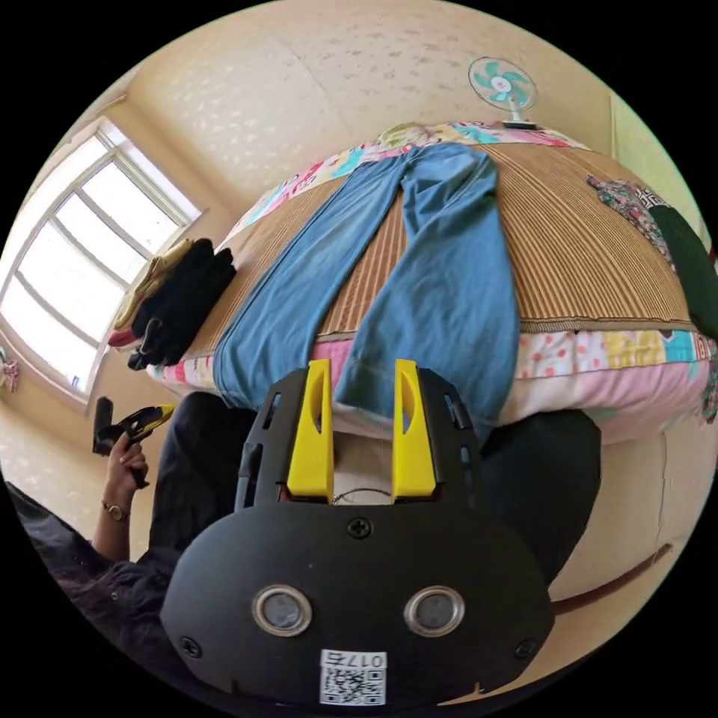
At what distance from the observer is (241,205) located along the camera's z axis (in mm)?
1432

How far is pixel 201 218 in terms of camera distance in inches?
52.17
